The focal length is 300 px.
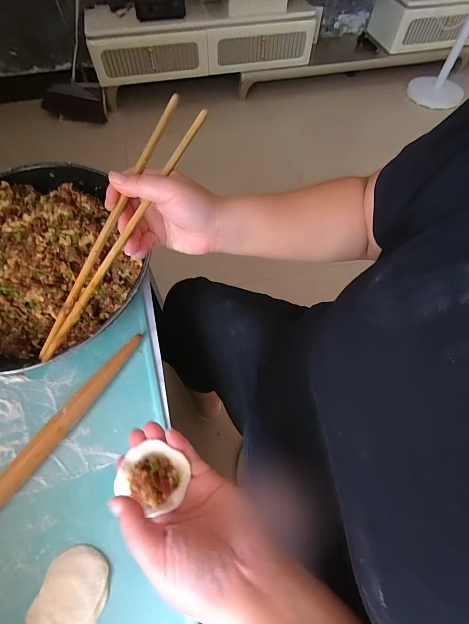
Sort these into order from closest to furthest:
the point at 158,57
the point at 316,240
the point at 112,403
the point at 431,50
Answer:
the point at 316,240
the point at 112,403
the point at 158,57
the point at 431,50

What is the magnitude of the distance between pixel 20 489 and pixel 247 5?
2.062m

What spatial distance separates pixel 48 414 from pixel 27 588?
0.172 meters

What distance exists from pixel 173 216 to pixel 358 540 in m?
0.278

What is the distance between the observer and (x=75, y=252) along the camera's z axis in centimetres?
41.9

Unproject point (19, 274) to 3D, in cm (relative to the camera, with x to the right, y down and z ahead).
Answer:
(-28.5, -4.9, 40.4)

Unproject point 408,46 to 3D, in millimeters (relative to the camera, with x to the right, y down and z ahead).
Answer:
(1015, -1549, 1778)

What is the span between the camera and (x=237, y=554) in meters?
0.191

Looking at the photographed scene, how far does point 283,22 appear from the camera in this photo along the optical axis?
61.21 inches

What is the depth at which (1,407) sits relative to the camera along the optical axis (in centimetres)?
39.3

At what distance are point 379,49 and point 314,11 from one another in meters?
0.496

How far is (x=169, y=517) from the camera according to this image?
0.229m

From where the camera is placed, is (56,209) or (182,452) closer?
(182,452)

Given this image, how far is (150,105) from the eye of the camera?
1.819 m

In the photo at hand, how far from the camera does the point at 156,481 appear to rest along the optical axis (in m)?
0.234

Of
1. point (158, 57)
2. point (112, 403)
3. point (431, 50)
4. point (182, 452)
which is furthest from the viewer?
point (431, 50)

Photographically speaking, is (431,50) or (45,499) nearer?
(45,499)

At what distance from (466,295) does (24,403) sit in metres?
0.479

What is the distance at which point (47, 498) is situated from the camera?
0.345 metres

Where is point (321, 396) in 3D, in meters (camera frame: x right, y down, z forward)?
(0.068, 0.066, 0.237)

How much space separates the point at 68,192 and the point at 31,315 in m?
0.188

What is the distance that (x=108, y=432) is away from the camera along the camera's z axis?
14.93 inches

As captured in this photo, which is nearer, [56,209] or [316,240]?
[316,240]
